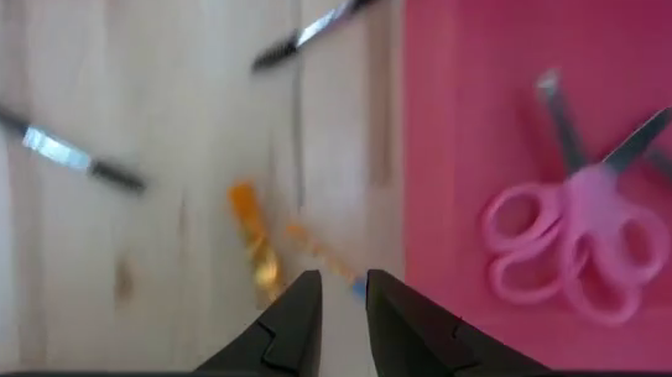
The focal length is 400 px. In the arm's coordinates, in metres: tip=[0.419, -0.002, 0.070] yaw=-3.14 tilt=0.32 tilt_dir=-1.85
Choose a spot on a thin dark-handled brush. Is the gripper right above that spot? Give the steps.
Thin dark-handled brush: pixel (40, 141)
Going straight down, the gripper lands at: (316, 249)
Error right in the picture ≈ -0.121 m
Error up in the picture ≈ 0.049 m
Picture right, in the arm's axes = (cos(yaw), sin(yaw)) = (cos(-3.14), sin(-3.14)) = (-1.000, -0.002)
Picture up, in the arm's axes = (-sin(yaw), cos(yaw)) = (0.002, -1.000)
Move = error right × picture right + error up × picture up = -0.121 × (-1.000, -0.002) + 0.049 × (0.002, -1.000) = (0.121, -0.049) m
Goal = tip + move = (0.419, -0.002) + (0.121, -0.049) = (0.540, -0.051) m
Length of the move = √(0.121² + (-0.049)²) = 0.131 m
Lined up (within 0.02 m)? 0.131 ≥ 0.02, so no
